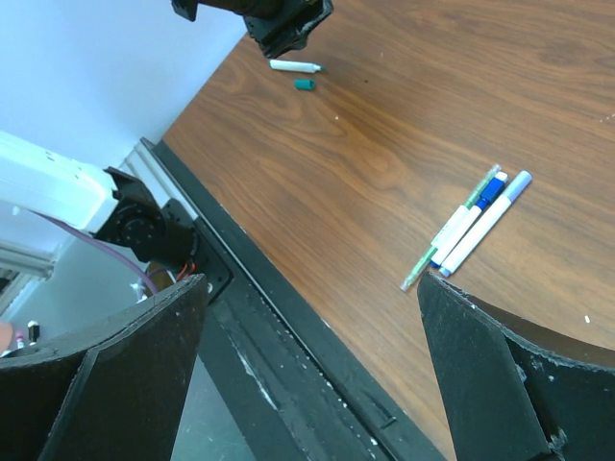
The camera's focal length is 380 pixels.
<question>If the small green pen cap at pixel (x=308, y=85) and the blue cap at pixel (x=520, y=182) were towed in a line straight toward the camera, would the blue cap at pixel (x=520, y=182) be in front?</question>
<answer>yes</answer>
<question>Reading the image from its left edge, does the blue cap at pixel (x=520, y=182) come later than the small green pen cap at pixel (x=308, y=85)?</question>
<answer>yes</answer>
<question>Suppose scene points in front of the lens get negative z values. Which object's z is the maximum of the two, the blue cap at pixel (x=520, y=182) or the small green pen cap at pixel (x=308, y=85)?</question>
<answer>the blue cap</answer>
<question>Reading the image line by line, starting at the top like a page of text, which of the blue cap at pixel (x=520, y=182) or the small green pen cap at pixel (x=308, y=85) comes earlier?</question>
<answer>the small green pen cap</answer>
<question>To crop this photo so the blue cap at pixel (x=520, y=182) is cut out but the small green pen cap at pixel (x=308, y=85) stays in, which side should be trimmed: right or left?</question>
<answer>right</answer>
